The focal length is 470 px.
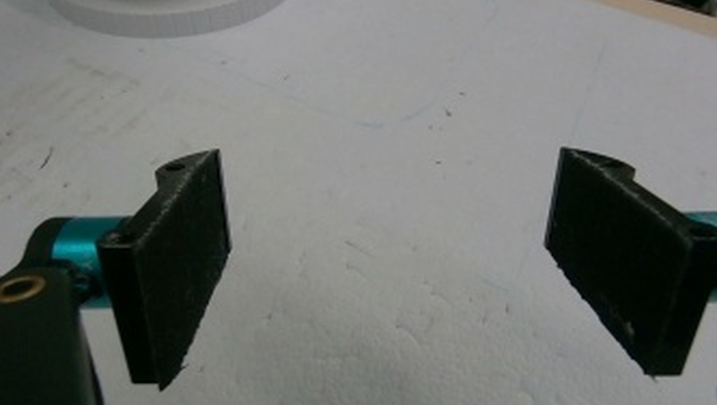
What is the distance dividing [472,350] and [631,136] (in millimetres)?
148

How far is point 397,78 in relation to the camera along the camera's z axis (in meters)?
0.26

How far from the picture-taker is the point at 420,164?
0.22 metres

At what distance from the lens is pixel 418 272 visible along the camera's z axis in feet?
0.59

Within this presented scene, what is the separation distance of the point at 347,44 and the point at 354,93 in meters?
0.05

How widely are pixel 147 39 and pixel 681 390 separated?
30.0cm

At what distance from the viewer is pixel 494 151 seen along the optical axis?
223 mm

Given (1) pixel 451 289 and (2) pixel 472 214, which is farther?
(2) pixel 472 214

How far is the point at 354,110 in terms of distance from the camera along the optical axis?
23.7cm

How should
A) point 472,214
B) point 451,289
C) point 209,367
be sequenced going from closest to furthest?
point 209,367 < point 451,289 < point 472,214

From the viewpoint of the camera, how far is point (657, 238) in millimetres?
80

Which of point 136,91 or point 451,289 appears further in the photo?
point 136,91

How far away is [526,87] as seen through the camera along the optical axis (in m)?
0.26

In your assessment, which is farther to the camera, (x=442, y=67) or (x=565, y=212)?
(x=442, y=67)

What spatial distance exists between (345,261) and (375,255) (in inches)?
0.48

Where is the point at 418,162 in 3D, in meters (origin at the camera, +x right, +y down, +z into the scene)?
(0.028, -0.018, 0.217)

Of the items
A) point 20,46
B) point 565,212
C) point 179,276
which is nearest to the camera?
point 179,276

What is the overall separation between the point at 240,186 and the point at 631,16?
281 millimetres

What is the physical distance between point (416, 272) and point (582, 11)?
0.783ft

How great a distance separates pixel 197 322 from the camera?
0.09 m

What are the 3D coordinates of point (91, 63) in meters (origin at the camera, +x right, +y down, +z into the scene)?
(-0.146, -0.076, 0.252)

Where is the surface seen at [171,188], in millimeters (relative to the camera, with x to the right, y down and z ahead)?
(-35, -3, 88)

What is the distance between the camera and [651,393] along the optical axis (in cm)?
15.5
